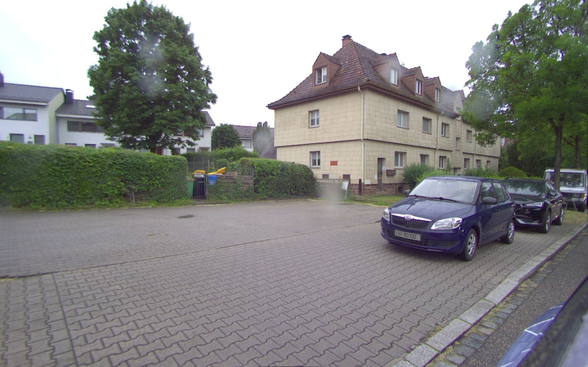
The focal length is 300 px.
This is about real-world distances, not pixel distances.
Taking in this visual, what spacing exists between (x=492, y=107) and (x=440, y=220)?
10.8 metres

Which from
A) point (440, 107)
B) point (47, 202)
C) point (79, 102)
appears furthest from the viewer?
point (79, 102)

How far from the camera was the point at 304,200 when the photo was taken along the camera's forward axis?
16.5 meters

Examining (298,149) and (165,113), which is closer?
(298,149)

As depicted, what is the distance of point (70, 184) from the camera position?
10.3 meters

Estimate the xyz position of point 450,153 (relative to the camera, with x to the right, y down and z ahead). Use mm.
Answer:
(13717, -2150, 25975)

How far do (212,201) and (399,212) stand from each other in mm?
9306

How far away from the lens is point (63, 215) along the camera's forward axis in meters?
8.80

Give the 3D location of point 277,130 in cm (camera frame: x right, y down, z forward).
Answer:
(-96, -362, 2301)

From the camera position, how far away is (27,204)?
376 inches

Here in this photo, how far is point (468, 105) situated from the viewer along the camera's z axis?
554 inches

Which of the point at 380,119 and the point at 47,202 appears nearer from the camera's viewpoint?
the point at 47,202

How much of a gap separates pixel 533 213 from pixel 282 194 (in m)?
10.9

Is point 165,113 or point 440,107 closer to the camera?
point 440,107

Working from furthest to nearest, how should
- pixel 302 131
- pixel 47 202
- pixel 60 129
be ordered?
1. pixel 60 129
2. pixel 302 131
3. pixel 47 202

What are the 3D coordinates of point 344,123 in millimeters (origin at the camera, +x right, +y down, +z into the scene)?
(3275, -3267, 18332)

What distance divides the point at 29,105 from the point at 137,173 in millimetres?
31159

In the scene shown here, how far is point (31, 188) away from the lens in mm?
9575

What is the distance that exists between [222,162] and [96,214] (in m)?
13.2

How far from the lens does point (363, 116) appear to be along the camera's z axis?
17312 millimetres

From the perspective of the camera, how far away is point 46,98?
33244 mm

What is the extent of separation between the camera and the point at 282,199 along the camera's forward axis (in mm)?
16294

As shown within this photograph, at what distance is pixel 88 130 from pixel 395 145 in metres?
37.0
